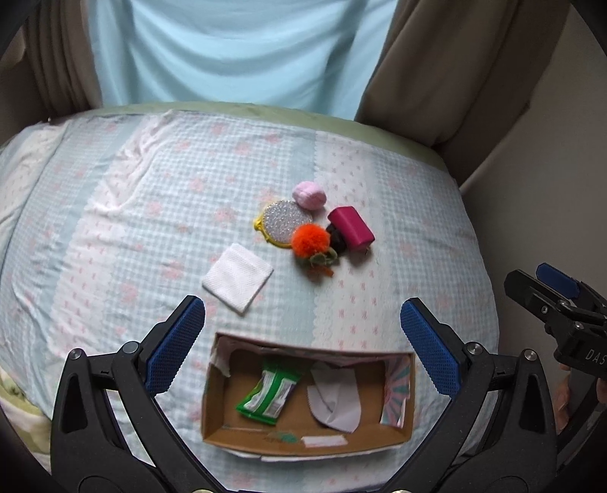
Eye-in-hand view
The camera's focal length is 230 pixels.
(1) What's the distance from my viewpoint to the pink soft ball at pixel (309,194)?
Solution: About 48.3 cm
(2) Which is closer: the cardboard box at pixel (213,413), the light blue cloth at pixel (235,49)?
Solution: The cardboard box
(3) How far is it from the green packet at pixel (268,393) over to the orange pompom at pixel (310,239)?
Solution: About 27.8 cm
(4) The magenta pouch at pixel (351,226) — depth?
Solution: About 47.4 cm
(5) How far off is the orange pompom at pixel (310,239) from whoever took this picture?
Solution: About 42.8 cm
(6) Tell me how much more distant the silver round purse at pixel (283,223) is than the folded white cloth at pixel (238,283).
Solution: About 6.5 cm
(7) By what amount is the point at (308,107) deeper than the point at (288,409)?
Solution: About 61.2 cm
